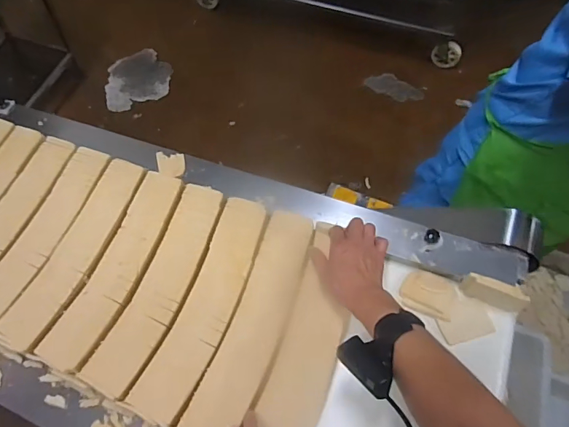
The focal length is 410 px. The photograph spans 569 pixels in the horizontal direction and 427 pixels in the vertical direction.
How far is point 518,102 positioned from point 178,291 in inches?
27.32

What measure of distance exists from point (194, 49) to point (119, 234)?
7.030ft

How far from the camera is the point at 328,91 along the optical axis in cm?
255.3

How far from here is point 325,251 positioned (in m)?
0.639

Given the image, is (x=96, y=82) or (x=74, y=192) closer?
(x=74, y=192)

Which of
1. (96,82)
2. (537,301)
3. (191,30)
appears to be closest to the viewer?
(537,301)

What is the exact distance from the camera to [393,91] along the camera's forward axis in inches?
94.02

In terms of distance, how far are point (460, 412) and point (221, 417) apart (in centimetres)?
31.3

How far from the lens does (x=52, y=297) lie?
0.649 m

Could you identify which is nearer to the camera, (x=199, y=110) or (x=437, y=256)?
(x=437, y=256)

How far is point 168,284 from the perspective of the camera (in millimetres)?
647

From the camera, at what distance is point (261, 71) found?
2.632m

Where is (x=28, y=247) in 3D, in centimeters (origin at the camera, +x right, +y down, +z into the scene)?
(-45.9, 6.1, 70.4)

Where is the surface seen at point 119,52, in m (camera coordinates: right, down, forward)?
(-1.000, -0.975, 2.415)

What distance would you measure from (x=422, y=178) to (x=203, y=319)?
2.186 feet

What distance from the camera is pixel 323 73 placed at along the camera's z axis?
8.723 ft

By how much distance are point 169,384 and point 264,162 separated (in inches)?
62.92

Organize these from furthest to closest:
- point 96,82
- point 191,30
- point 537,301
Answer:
point 191,30, point 96,82, point 537,301

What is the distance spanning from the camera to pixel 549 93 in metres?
0.720

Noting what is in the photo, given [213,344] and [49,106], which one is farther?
[49,106]

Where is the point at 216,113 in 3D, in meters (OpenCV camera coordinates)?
(-0.369, -0.542, 2.188)

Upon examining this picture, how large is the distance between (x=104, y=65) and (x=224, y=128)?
878 millimetres

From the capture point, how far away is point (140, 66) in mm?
2210
